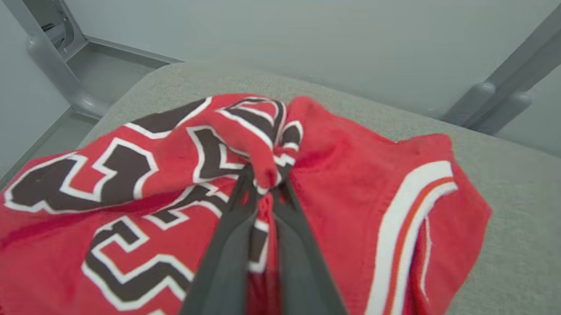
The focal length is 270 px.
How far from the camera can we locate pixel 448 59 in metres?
0.492

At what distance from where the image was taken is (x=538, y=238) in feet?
0.707

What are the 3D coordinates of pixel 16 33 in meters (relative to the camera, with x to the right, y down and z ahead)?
(-0.467, -0.222, 0.410)

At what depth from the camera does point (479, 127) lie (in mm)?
590

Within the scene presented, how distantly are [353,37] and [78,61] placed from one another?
76.5cm

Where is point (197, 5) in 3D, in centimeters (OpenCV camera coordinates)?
(-16.8, -31.2, 52.6)

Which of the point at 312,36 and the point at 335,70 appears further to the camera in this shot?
the point at 335,70

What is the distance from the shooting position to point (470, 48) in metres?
0.466

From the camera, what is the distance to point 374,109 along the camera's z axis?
0.285 meters

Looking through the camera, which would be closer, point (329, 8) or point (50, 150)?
point (329, 8)

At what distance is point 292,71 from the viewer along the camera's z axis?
1.975 feet

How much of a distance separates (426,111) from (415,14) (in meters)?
0.221

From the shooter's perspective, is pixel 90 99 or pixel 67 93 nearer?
pixel 67 93

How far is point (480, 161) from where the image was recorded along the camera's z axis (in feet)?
0.834

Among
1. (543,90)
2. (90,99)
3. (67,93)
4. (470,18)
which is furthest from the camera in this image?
(90,99)

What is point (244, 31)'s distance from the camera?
55.1 cm

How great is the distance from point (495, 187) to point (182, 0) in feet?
1.946

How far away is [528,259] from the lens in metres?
0.204

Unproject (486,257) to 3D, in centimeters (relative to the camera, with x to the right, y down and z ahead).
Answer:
(14.8, 7.2, 20.0)

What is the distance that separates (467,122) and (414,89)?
141 mm

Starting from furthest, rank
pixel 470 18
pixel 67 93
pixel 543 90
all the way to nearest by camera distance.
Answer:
1. pixel 67 93
2. pixel 543 90
3. pixel 470 18

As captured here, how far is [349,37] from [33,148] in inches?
27.55

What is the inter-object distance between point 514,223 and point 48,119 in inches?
30.61
